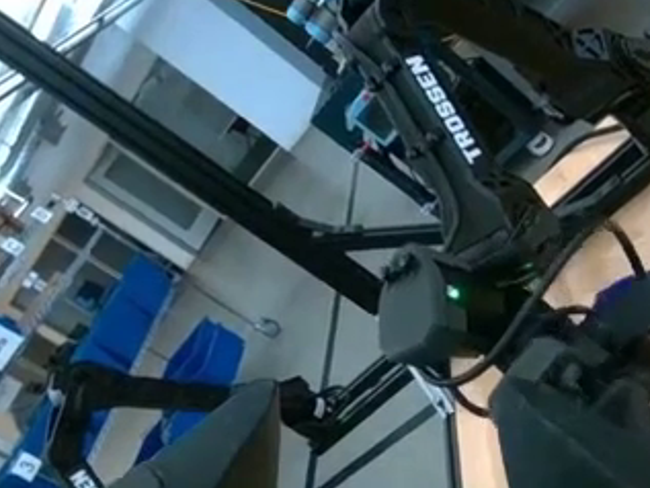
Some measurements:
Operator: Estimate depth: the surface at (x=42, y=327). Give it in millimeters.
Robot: 3676 millimeters.
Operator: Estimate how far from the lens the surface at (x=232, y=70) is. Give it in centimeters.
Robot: 526 centimeters.
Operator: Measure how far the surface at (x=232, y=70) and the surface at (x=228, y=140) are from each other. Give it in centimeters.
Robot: 57 centimeters.
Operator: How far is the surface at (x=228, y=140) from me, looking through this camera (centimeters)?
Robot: 553 centimeters.
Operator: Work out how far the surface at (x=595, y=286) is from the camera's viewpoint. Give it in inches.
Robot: 27 inches.
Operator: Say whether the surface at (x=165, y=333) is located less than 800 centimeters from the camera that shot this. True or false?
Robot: True.
